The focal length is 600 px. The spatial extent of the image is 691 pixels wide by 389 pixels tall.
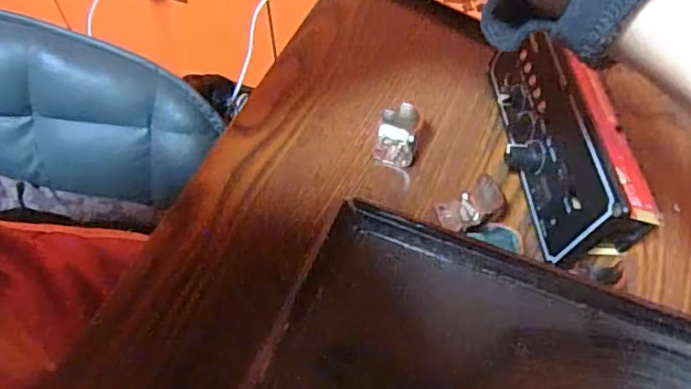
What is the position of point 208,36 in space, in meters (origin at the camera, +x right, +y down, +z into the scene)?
(-0.220, -0.256, 0.960)

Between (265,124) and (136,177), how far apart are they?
34.3 cm

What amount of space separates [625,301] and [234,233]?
0.670 feet

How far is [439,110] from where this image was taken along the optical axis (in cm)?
37.3

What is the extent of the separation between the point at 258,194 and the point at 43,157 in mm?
411

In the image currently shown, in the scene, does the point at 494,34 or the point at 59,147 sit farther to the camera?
the point at 59,147

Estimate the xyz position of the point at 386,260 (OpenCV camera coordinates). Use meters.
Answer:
(0.015, 0.025, 0.223)

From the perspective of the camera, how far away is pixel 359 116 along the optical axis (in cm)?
37.5

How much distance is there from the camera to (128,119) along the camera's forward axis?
0.64 meters

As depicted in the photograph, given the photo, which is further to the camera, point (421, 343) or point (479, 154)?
point (479, 154)

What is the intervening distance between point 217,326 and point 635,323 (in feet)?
0.63

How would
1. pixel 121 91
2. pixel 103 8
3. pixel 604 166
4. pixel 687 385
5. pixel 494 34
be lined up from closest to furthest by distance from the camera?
pixel 687 385 → pixel 494 34 → pixel 604 166 → pixel 121 91 → pixel 103 8

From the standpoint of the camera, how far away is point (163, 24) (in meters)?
0.96

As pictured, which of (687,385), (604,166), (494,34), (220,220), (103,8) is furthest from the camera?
(103,8)

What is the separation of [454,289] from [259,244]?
0.14 metres

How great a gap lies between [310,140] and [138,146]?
13.71 inches

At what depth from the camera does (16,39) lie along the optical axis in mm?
605

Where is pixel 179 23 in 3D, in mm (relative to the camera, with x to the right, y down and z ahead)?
(-265, -274, 951)

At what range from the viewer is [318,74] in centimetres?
39.3

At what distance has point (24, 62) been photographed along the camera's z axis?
0.61m

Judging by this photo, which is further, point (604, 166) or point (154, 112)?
point (154, 112)

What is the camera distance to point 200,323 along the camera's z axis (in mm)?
300

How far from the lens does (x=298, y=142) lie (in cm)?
36.5
